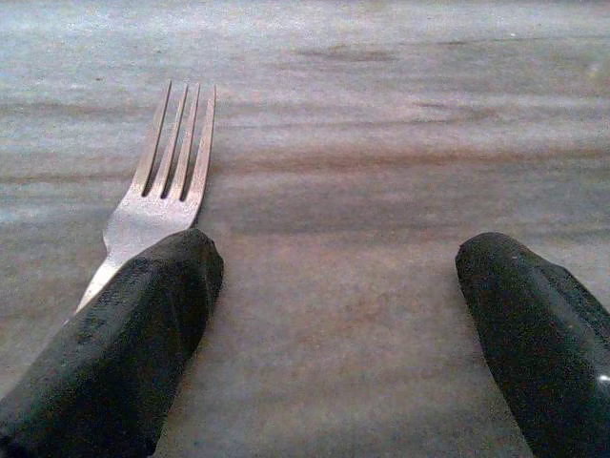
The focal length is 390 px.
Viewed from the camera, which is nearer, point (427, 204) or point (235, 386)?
point (235, 386)

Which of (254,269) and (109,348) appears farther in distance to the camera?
(254,269)

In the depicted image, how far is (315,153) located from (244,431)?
0.084 meters

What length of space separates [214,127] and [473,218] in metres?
0.089

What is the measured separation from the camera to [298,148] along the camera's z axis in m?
0.129

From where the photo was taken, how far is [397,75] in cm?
16.0

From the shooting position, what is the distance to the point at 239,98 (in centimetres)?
14.3

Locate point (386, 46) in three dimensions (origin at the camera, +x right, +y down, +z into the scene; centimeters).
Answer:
(3.7, -8.0, 17.5)

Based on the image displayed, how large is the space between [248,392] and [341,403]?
0.020 m

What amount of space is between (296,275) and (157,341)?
40mm

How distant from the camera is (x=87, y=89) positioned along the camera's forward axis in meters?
0.142

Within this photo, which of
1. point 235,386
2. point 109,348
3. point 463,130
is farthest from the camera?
point 463,130

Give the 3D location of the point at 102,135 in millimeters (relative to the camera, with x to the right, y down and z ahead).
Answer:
(-66, -28, 126)

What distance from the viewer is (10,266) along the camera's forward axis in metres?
0.095

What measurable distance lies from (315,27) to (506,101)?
92 mm

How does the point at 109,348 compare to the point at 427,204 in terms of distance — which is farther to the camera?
the point at 427,204

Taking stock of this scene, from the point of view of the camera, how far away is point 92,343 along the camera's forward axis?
0.187 feet

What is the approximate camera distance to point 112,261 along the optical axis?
0.097m

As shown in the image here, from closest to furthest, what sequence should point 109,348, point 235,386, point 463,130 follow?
point 109,348 < point 235,386 < point 463,130

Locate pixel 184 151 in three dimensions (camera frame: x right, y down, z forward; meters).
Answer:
(-0.038, -0.023, 0.122)

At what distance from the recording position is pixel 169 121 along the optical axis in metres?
0.134

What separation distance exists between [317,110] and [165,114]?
0.054m

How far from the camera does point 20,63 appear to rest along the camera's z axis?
150 millimetres
